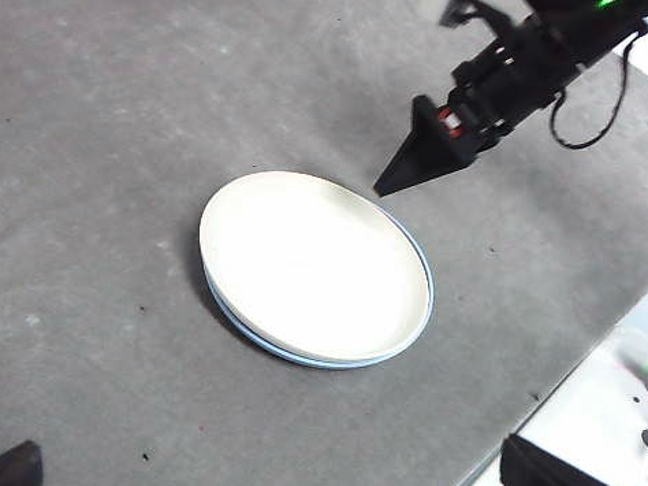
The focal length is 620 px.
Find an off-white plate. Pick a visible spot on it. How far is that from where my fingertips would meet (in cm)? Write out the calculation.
Where the fingertips would meet: at (278, 455), depth ≈ 12.3 cm
Off-white plate: at (315, 267), depth ≈ 53.9 cm
Ahead = object depth - fingertip depth = 53.9 - 12.3 = 41.6 cm
Right of the fingertips ≈ 3.5 cm
Down from the fingertips ≈ -6.3 cm
Straight-line distance = √(ahead² + right² + down²) = √(41.6² + 3.5² + (-6.3)²) = 42.2 cm
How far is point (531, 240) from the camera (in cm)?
63.8
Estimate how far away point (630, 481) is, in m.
0.488
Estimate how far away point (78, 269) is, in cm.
49.6
